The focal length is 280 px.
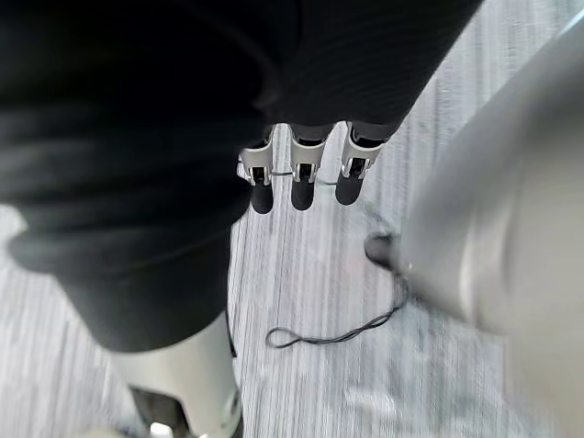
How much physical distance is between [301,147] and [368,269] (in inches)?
17.55

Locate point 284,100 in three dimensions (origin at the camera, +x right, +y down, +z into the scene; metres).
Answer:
(-0.002, -0.028, 0.067)

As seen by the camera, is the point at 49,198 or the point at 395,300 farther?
the point at 395,300

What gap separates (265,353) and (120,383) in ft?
1.569

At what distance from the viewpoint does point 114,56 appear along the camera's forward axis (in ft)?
0.119

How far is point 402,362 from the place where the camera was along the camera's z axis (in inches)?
19.76

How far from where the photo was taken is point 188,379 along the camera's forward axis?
60 millimetres

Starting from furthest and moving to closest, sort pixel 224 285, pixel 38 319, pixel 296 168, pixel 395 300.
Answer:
1. pixel 38 319
2. pixel 395 300
3. pixel 296 168
4. pixel 224 285

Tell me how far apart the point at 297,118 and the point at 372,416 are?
60.1 cm

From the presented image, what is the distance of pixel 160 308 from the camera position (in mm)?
52

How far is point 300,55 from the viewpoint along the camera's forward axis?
56 millimetres

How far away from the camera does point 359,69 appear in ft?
0.206

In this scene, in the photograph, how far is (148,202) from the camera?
46 millimetres

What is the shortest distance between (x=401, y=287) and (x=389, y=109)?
493mm

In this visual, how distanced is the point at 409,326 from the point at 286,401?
0.980 ft

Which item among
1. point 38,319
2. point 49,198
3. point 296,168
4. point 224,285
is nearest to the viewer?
point 49,198

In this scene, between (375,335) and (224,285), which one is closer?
(224,285)

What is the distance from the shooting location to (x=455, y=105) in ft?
1.683

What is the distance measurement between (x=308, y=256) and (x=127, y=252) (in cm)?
55.2

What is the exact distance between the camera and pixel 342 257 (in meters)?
0.561

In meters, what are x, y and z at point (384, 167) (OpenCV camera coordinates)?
(0.180, -0.100, 0.550)

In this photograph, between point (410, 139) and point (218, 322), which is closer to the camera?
point (218, 322)

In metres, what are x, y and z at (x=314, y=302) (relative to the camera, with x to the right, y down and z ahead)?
(0.047, 0.174, 0.572)
